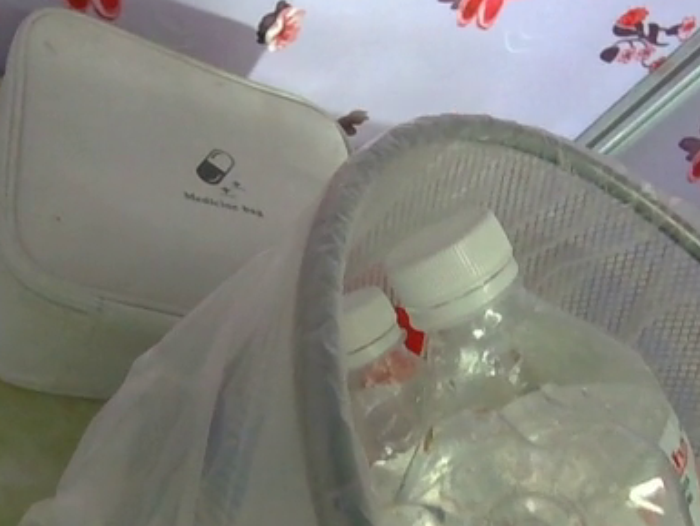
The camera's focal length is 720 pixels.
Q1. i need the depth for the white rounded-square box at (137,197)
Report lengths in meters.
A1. 0.395 m

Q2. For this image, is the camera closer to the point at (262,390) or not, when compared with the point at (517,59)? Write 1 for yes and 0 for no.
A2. 1

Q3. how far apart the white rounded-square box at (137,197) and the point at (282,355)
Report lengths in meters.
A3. 0.281 m

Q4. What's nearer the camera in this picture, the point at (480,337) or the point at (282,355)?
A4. The point at (282,355)

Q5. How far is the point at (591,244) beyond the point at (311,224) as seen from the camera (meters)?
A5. 0.132 m

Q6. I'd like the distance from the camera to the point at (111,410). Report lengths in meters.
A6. 0.172 m

